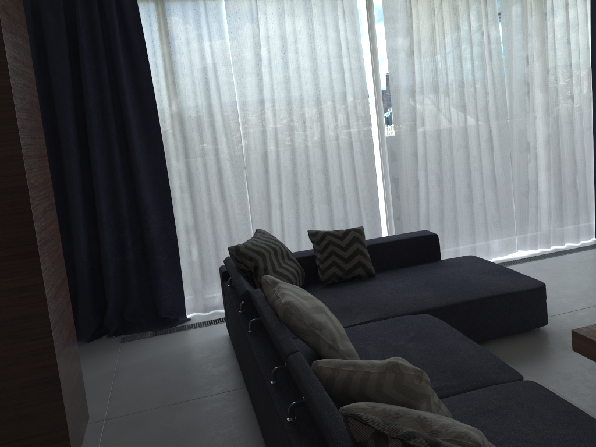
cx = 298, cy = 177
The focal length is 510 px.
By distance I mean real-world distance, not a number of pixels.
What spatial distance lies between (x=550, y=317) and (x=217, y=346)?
2.20 m

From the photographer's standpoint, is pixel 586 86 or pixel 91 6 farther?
pixel 586 86

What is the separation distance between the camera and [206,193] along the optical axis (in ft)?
13.2

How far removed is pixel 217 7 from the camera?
3954mm

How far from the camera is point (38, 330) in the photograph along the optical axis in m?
2.21

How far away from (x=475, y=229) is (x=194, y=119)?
2617mm

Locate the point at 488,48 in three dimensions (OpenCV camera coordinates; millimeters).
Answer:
(1664, -1130, 4501)

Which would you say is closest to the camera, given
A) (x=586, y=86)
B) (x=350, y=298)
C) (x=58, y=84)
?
(x=350, y=298)

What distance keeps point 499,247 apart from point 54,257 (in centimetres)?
375

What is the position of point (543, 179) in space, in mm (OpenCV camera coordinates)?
(2279, 18, 4764)

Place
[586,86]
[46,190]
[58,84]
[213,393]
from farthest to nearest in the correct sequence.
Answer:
[586,86], [58,84], [213,393], [46,190]

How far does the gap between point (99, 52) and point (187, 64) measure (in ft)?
2.08

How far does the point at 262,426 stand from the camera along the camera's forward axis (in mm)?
2266

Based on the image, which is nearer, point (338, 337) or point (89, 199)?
point (338, 337)

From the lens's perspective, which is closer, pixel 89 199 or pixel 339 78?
pixel 89 199

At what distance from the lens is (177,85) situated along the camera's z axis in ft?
12.7

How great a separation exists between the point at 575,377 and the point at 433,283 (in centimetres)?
92

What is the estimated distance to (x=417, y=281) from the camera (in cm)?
331

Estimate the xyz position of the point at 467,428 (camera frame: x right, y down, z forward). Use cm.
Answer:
(46, 68, 140)

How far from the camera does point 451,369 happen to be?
218 centimetres

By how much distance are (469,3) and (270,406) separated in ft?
12.5

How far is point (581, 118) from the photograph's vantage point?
15.8 ft

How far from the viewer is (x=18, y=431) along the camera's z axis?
2221mm
